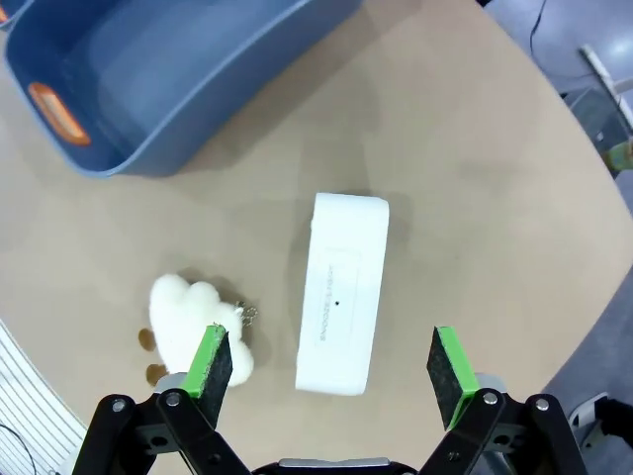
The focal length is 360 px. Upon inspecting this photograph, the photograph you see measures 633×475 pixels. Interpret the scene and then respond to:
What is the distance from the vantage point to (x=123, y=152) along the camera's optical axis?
26.9 cm

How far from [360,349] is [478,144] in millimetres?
204

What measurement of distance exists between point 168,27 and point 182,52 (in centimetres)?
3.5

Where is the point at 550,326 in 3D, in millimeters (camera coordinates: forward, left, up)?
(299, -233, -81)

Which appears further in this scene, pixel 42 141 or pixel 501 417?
pixel 42 141

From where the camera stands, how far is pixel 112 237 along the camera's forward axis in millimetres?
279

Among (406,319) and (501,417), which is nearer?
(501,417)

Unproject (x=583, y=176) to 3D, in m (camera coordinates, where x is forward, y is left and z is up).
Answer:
(0.294, -0.275, 0.070)

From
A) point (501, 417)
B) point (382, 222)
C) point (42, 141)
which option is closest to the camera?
point (501, 417)

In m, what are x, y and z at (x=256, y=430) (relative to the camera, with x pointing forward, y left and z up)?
(0.292, 0.055, -0.169)

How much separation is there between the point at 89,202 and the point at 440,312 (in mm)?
326

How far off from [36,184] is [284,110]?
255mm

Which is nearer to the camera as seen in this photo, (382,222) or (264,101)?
(382,222)

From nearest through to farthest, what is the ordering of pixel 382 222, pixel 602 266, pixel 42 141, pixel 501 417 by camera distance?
pixel 501 417, pixel 382 222, pixel 42 141, pixel 602 266

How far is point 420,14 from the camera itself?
279 millimetres

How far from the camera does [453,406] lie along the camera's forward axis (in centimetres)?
10.6

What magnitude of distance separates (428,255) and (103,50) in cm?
35.4

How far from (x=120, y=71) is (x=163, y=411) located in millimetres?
300

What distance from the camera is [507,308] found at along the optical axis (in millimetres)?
296

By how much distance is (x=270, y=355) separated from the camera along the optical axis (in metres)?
0.289

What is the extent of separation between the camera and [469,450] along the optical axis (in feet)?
0.248

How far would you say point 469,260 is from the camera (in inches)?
11.48

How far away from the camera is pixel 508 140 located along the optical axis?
0.945 ft
